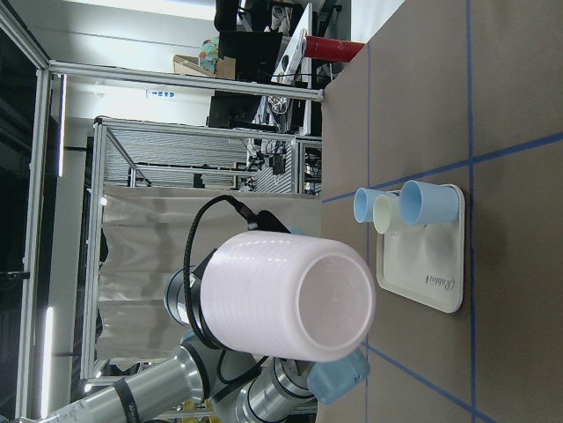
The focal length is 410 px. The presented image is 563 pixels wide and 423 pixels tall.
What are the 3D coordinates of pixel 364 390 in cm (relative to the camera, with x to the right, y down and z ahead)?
(20.8, 45.8, 103.3)

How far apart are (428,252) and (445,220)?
11.1cm

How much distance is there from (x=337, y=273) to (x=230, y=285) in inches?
2.78

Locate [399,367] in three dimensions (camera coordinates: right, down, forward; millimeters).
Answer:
(251, 337, 869)

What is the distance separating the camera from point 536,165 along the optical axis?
538 millimetres

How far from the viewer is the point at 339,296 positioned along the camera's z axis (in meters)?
0.240

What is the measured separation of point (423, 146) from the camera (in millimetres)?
809

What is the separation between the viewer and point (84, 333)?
1774 mm

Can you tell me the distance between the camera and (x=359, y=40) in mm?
1411

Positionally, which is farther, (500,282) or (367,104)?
(367,104)

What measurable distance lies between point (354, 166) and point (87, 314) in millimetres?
1349

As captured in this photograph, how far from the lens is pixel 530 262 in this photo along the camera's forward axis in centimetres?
54.0

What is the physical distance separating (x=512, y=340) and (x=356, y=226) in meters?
0.586

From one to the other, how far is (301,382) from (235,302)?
282 mm

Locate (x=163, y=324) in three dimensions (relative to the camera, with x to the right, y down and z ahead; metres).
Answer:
(-0.539, 0.517, 1.838)

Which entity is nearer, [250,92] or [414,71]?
[414,71]

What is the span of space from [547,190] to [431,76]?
14.24 inches

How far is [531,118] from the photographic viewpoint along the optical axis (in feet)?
1.796

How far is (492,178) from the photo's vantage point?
24.33 inches

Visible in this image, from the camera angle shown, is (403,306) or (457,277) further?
(403,306)

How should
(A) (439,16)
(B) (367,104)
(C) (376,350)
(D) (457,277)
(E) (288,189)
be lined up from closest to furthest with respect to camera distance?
(D) (457,277) → (A) (439,16) → (C) (376,350) → (B) (367,104) → (E) (288,189)

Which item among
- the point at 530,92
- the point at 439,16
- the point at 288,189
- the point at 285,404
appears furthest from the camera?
the point at 288,189

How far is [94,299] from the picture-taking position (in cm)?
177.8
